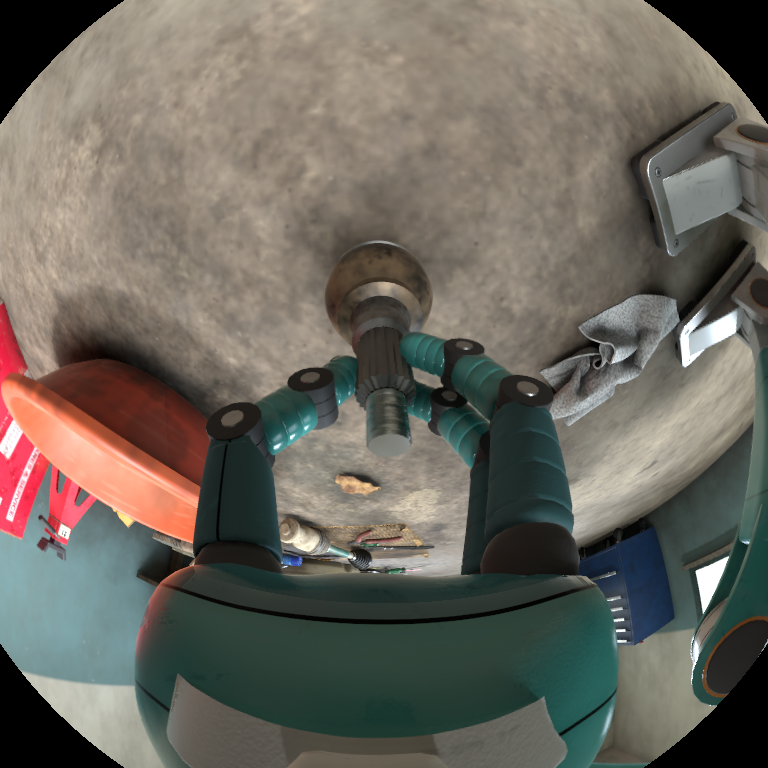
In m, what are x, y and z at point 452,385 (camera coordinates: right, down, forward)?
(0.026, 0.001, 0.105)

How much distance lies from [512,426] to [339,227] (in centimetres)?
16.9

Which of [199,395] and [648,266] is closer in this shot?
[648,266]

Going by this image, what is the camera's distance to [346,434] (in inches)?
13.35

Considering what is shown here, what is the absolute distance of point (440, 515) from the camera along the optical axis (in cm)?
58.2

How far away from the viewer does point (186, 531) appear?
1.290 feet

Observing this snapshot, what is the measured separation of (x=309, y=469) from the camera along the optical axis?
0.410 m

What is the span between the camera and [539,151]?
0.393 ft

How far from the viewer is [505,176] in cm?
13.7

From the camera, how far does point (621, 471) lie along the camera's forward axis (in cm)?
50.8

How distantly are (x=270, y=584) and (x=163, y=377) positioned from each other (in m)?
0.346

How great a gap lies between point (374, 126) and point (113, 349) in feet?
1.206

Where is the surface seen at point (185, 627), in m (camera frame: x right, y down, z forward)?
(-0.027, 0.033, 0.021)

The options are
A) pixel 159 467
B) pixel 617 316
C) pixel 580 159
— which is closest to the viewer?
pixel 580 159

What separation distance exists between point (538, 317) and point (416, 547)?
0.837 meters

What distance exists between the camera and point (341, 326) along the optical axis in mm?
154

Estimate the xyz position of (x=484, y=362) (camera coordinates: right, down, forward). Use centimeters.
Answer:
(3.4, -0.7, 9.0)

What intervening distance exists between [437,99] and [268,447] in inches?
8.10

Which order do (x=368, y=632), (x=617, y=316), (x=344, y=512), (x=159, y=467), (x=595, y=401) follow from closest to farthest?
(x=368, y=632), (x=159, y=467), (x=617, y=316), (x=595, y=401), (x=344, y=512)

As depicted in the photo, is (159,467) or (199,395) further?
(199,395)

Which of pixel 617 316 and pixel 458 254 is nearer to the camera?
pixel 458 254

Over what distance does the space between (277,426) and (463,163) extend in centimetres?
18.3

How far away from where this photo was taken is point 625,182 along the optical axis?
11.8cm
